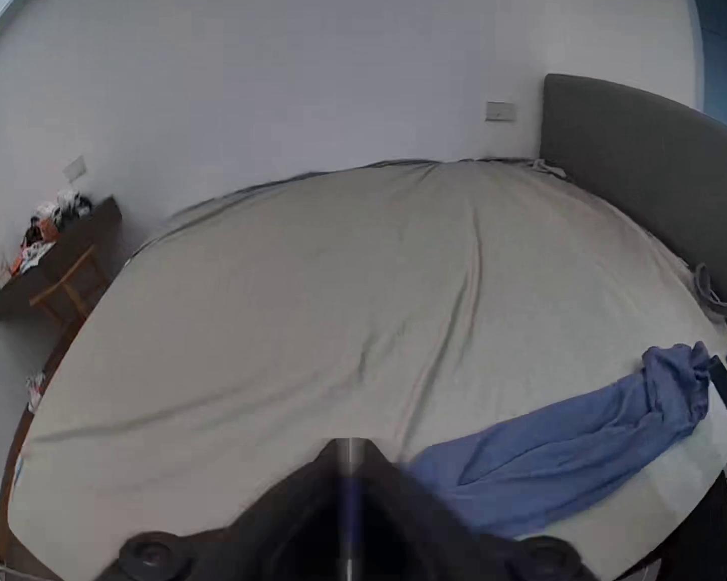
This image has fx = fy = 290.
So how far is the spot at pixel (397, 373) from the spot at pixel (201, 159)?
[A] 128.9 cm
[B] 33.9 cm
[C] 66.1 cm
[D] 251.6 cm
A
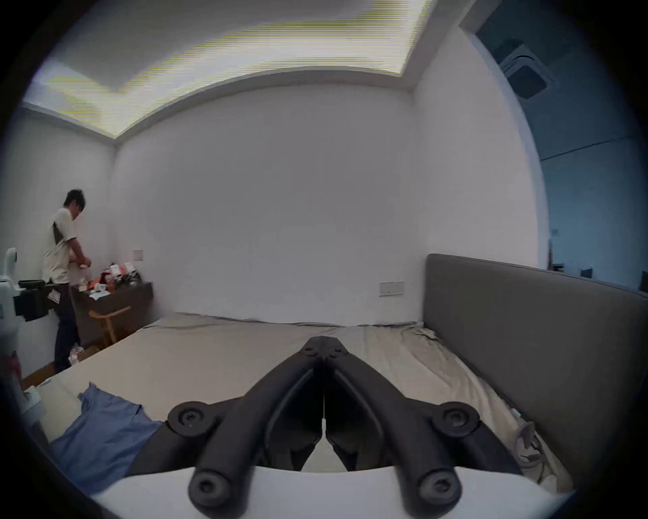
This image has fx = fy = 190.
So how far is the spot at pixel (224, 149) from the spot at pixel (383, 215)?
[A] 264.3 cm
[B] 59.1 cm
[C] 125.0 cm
C
